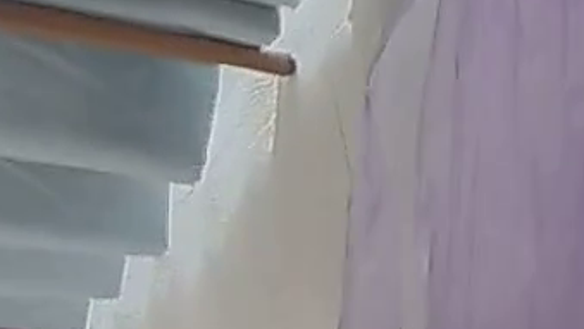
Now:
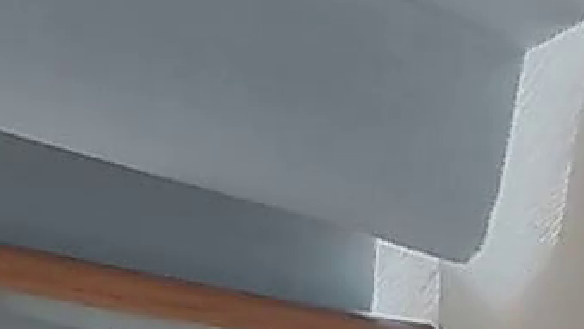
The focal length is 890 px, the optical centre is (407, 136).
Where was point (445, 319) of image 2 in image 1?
out of view
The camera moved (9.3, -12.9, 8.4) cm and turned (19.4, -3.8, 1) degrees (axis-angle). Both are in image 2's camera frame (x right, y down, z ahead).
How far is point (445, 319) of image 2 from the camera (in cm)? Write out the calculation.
In image 1: out of view, so can't triangulate
Depth by eye ≈ 60.7 cm
